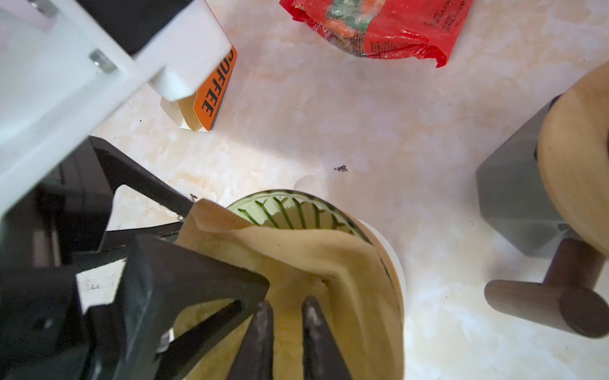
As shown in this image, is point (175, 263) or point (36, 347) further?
point (175, 263)

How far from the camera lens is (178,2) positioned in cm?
7.7

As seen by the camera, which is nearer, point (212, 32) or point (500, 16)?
point (212, 32)

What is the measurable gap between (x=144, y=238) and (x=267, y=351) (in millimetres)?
47

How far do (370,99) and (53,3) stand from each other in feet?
0.839

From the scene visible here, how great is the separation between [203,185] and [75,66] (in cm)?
24.6

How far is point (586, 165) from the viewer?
13.0 cm

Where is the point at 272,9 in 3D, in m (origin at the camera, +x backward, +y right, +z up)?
(-0.335, -0.043, 0.224)

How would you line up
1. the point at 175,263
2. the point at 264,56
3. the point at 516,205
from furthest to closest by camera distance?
the point at 264,56 > the point at 516,205 > the point at 175,263

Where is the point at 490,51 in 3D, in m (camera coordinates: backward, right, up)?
(-0.252, 0.171, 0.121)

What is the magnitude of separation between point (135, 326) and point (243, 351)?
3.0cm

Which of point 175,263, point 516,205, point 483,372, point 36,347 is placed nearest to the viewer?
point 36,347

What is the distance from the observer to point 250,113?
314 mm

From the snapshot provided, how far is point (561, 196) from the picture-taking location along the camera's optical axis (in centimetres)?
13.4

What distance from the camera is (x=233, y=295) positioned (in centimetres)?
11.7

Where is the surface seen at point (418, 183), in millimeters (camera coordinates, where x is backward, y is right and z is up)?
(-249, 99, 7)

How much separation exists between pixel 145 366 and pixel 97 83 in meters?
0.081

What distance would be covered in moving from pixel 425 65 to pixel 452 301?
0.648 feet

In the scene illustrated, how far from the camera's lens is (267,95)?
1.023 ft

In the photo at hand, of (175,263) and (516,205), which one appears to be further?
(516,205)

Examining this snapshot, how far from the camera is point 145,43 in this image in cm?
7.5

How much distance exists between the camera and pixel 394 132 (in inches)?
10.35

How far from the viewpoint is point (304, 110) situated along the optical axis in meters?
0.294
